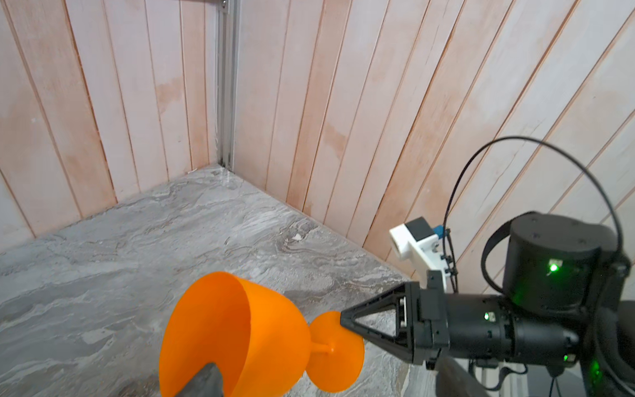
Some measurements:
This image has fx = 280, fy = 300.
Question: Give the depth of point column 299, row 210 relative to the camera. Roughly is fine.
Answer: Point column 299, row 210 sits about 29 in away.

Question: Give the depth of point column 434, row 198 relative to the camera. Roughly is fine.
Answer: Point column 434, row 198 sits about 22 in away.

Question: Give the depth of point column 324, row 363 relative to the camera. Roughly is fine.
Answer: Point column 324, row 363 sits about 11 in away.

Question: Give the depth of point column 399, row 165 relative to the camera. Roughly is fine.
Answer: Point column 399, row 165 sits about 23 in away.

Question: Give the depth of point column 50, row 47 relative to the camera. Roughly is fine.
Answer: Point column 50, row 47 sits about 17 in away.

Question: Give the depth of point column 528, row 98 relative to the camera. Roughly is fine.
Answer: Point column 528, row 98 sits about 17 in away.

